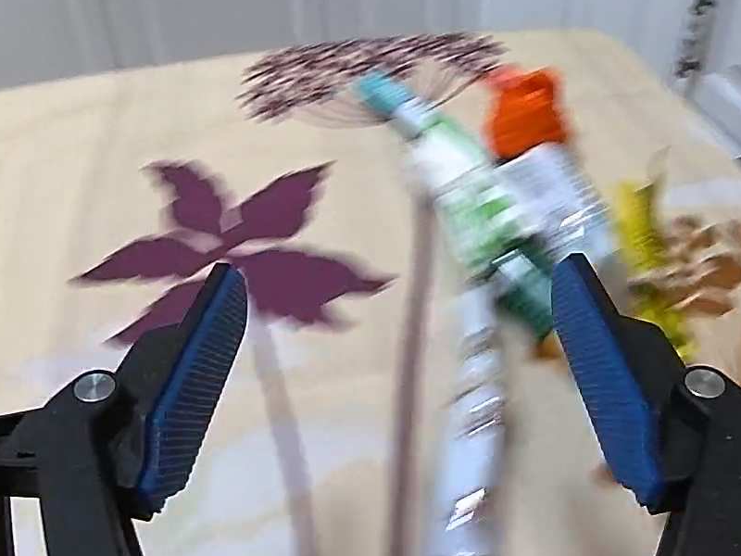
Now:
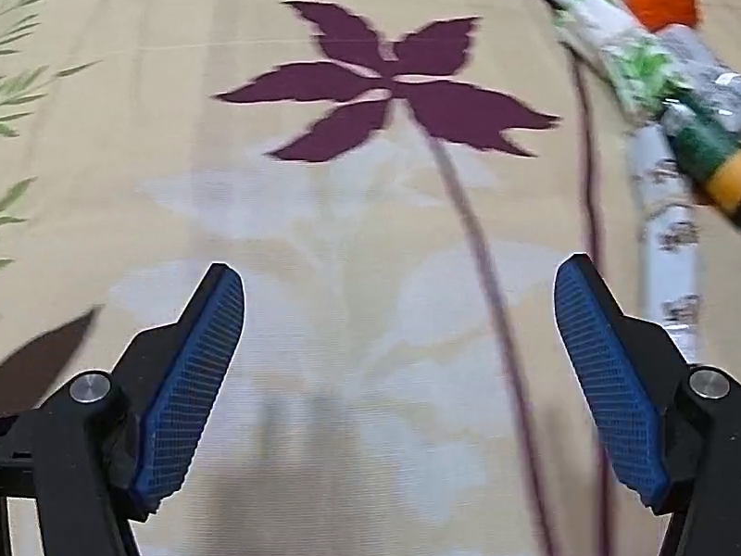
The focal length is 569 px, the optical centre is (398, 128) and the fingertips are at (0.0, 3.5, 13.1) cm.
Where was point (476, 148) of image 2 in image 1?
[300, 322]
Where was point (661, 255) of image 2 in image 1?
[457, 443]
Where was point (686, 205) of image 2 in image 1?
[499, 380]
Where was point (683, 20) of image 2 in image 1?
[548, 139]
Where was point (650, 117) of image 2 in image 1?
[479, 277]
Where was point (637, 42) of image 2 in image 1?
[473, 186]
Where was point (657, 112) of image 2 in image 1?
[486, 271]
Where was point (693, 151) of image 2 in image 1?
[525, 312]
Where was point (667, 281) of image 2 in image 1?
[456, 472]
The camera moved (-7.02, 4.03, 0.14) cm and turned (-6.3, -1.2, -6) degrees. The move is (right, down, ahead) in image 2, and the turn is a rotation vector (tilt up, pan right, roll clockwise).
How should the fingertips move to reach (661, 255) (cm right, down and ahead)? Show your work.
Match in image 1: (457, 443)
Lens distortion: too large to triangulate
Depth ≈ 16.0 cm
Right of the camera ≈ 8.2 cm
Down from the camera ≈ 3.9 cm
Offset = (right, down, depth) - fingertips = (8.2, 3.9, 16.0) - (0.0, 3.5, 13.1) = (8.2, 0.4, 2.9) cm
Between the fingers? no
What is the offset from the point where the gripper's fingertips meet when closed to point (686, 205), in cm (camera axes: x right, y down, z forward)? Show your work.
Match in image 1: (499, 380)
Lens distortion: too large to triangulate
Depth ≈ 17.2 cm
Right of the camera ≈ 9.7 cm
Down from the camera ≈ 2.6 cm
Offset = (right, down, depth) - fingertips = (9.7, 2.6, 17.2) - (0.0, 3.5, 13.1) = (9.7, -0.9, 4.1) cm
Between the fingers? no
